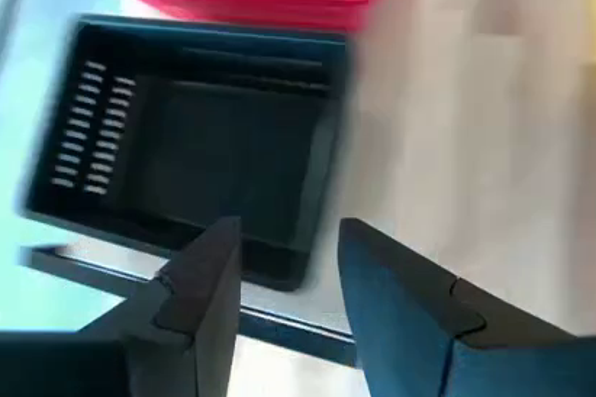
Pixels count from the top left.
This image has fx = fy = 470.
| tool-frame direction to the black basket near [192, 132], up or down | down |
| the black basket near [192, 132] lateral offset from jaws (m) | left by 0.050 |
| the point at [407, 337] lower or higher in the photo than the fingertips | lower |
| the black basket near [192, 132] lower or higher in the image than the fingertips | higher |
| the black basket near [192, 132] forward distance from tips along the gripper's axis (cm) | 18.1 |
